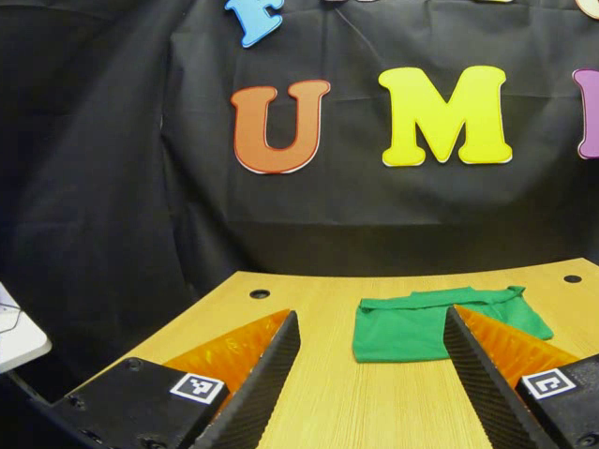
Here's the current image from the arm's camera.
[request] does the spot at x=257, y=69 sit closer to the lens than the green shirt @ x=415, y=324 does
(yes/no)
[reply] no
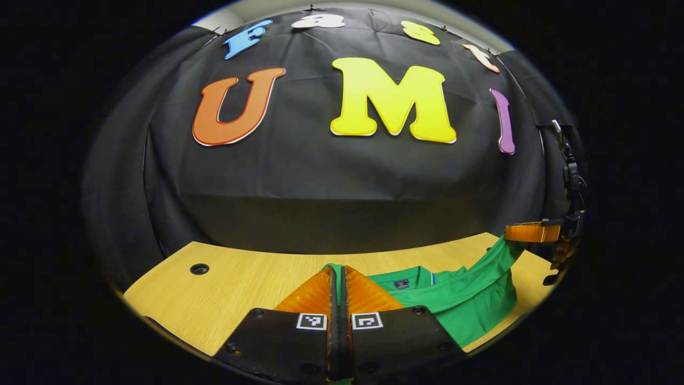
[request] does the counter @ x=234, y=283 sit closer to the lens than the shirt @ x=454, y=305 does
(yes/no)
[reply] no
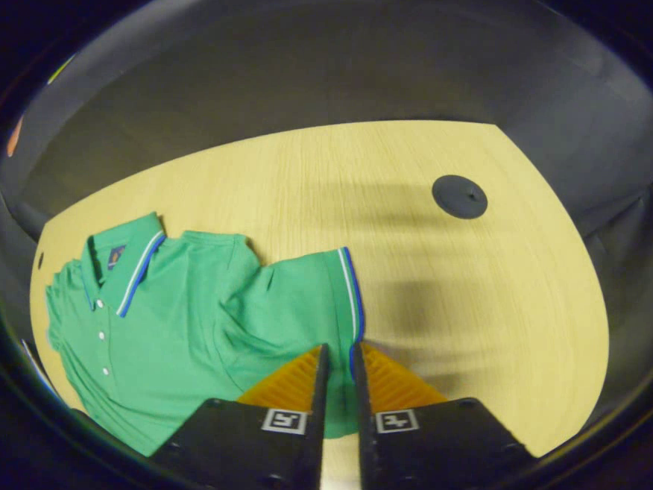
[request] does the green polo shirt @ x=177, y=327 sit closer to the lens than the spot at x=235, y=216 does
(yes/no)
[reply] yes
